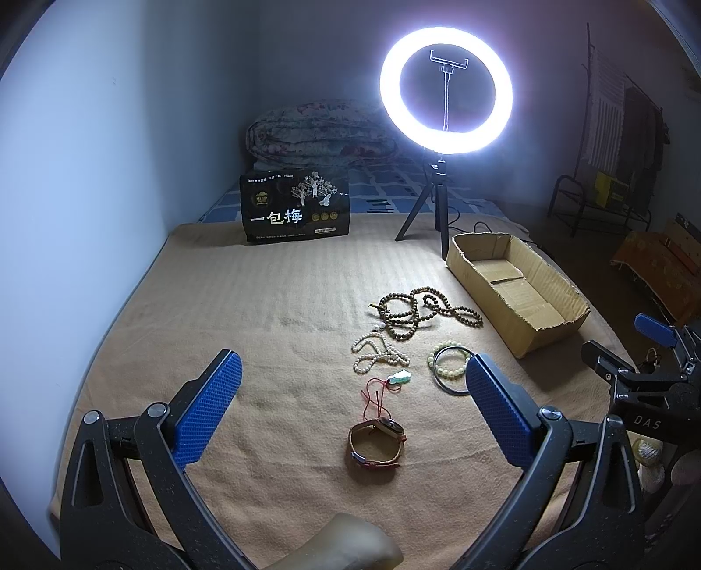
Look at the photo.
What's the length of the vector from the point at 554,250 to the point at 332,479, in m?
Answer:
1.667 m
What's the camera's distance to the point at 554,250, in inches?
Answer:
50.2 in
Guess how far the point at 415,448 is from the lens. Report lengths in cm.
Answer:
23.9 cm
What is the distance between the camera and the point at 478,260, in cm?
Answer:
52.7 cm
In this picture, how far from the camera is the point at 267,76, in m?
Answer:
1.125 m
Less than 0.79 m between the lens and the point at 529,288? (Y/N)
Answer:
Y
